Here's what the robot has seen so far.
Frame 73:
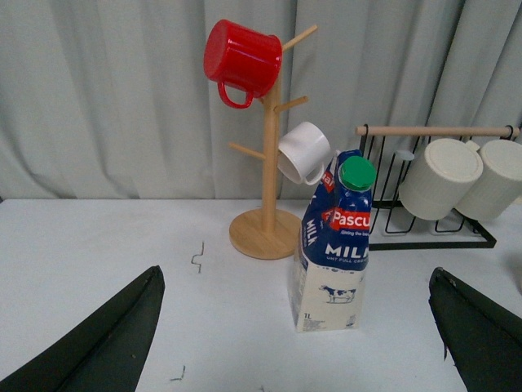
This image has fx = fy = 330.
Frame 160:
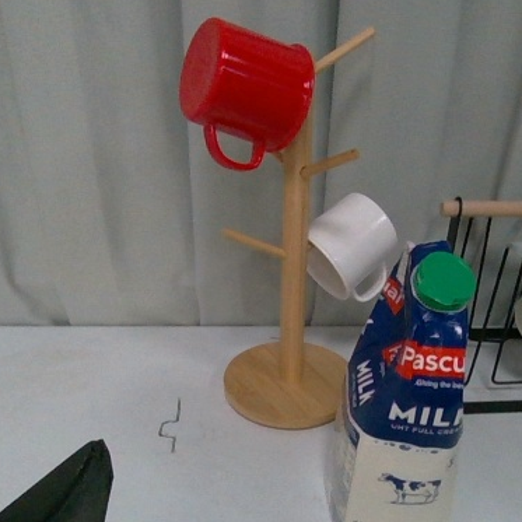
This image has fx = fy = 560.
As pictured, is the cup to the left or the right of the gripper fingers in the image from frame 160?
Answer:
Right.
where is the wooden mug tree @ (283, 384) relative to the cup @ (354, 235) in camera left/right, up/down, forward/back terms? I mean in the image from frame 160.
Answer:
59 mm to the left; 128 mm down; 57 mm forward.
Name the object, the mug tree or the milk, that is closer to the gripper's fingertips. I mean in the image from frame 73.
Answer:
The milk.
